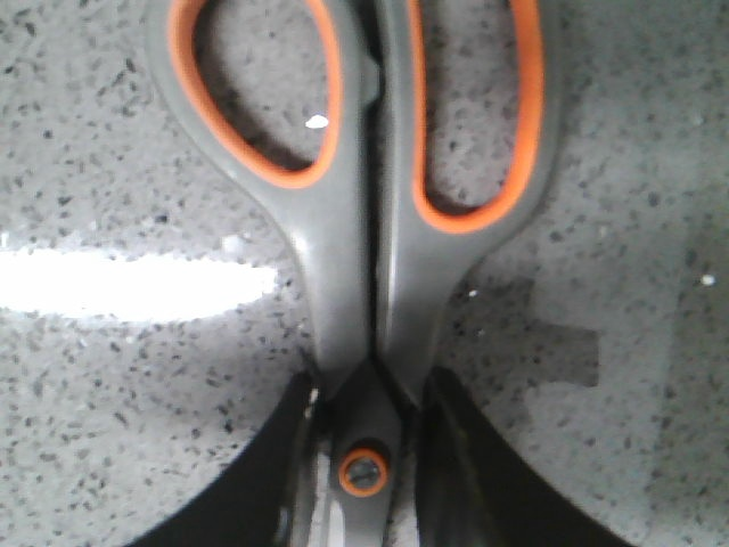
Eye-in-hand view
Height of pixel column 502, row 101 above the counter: 0.0cm
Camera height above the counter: 12.0cm
